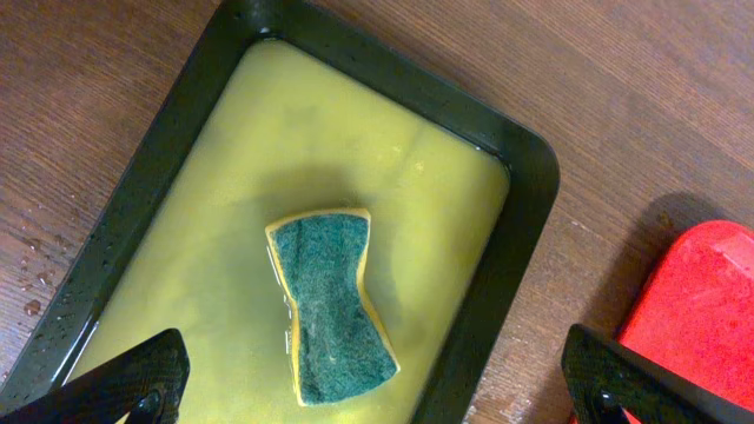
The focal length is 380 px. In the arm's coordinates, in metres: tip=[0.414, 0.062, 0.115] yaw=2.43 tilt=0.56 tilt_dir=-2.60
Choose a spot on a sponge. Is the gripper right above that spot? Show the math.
Sponge: at (342, 355)
Going straight down, the gripper lands at: (339, 295)
Offset right in the picture ≈ 0.001 m
Offset up in the picture ≈ -0.029 m
Picture right, in the arm's axes = (cos(yaw), sin(yaw)) = (cos(2.43), sin(2.43)) = (-0.757, 0.653)
Picture up, in the arm's axes = (-sin(yaw), cos(yaw)) = (-0.653, -0.757)
Move = offset right × picture right + offset up × picture up = 0.001 × (-0.757, 0.653) + (-0.029) × (-0.653, -0.757) = (0.018, 0.023) m
Goal = tip + move = (0.414, 0.062) + (0.018, 0.023) = (0.432, 0.085) m
Length of the move = √(0.018² + 0.023²) = 0.029 m
Lined up (within 0.02 m)? 0.029 ≥ 0.02, so no
